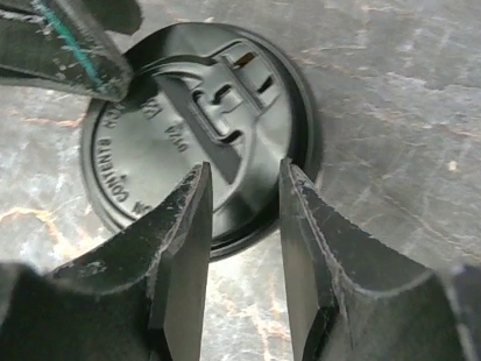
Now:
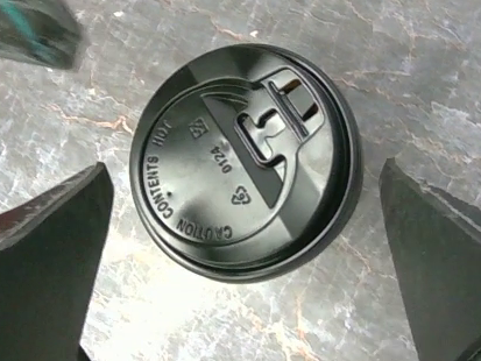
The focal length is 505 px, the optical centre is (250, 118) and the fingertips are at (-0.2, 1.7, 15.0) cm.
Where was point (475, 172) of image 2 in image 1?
[436, 138]
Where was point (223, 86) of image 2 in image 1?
[175, 64]
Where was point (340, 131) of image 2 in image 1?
[297, 102]
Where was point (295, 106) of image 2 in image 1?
[250, 80]
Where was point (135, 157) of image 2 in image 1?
[86, 141]
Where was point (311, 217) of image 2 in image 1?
[272, 190]
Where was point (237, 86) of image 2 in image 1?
[189, 63]
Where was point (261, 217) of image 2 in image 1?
[220, 193]
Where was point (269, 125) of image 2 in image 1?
[225, 100]
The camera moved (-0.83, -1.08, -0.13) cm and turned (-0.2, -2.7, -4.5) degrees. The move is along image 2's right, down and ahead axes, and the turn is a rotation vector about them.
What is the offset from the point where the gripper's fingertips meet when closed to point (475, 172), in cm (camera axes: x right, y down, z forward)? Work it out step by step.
Same point in image 1: (436, 138)
Lens distortion: small
With the camera's turn undone = (436, 138) rotated by (0.2, 2.7, 4.5) degrees = (461, 152)
Disparity in y = 152 - 172 = -20 px
Pixels from centre = 152 - 118 = 34 px
Depth = (focal length * move down - pixels from centre * move ahead) / disparity = (505 * (-1.08) - 34 * (-0.13)) / (-20) = (-545.4 - (-4.42)) / (-20) = -540.98 / (-20) = 27.0 cm
Right of the camera ~ 12.2 cm
Down from the camera ~ 3.0 cm
From the fingertips = (right, down, depth) - fingertips = (12.2, 3.0, 27.0) - (-0.2, 1.7, 15.0) = (12.4, 1.3, 12.0) cm
If I closed now, would that point be between the fingertips? no
